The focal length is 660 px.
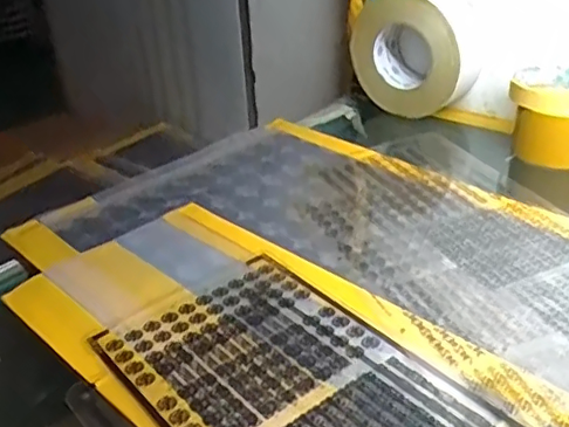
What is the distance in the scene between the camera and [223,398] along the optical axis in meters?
0.402

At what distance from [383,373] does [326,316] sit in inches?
2.70

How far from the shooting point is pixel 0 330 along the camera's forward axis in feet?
1.800

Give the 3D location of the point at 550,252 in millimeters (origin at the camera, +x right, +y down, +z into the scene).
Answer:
(211, 31, 523)

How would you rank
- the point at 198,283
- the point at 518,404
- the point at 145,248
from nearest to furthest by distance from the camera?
the point at 518,404 → the point at 198,283 → the point at 145,248

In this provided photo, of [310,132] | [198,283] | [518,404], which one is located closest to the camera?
[518,404]

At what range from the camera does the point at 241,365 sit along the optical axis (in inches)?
16.74

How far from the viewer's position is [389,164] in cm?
67.0

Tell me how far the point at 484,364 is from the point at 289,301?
14.4 cm

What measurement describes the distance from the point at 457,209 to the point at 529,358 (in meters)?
0.195

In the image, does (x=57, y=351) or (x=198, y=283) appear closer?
(x=57, y=351)

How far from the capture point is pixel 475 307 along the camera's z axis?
46.7 centimetres

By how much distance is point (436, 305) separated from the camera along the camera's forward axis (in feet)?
1.544

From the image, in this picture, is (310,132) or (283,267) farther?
(310,132)

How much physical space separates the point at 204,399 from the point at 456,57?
48.4 cm

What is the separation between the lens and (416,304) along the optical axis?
0.470m

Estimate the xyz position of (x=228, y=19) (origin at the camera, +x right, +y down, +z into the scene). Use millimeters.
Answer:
(-102, -355, 1211)

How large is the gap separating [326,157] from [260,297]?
0.791ft

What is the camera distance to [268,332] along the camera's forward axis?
17.89 inches

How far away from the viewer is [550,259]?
1.686ft

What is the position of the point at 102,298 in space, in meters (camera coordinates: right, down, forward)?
(-0.138, 0.065, 0.500)

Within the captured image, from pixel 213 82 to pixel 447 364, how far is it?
95.0cm

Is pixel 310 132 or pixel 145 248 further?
pixel 310 132
